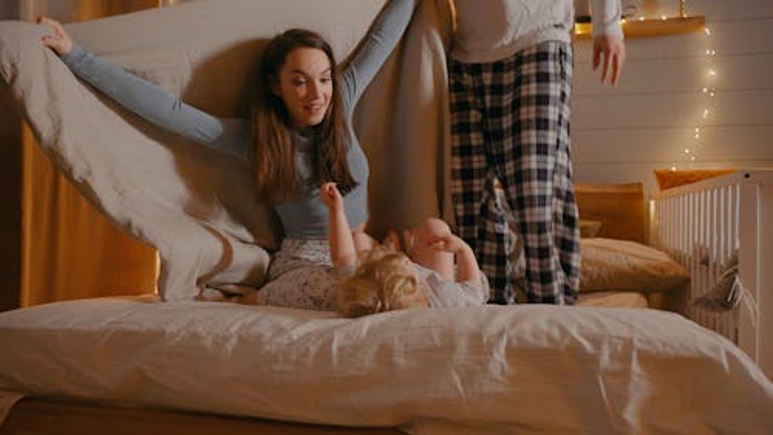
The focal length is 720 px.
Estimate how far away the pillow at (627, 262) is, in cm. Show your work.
Endpoints: (580, 272), (690, 273)
Physical size ≈ 35.8 cm
Size in the image = √((690 − 580)² + (273 − 272)²) = 110 px
Distance = focal length × physical size ÷ size in the image = 720 × 35.8 ÷ 110 = 234.3 cm
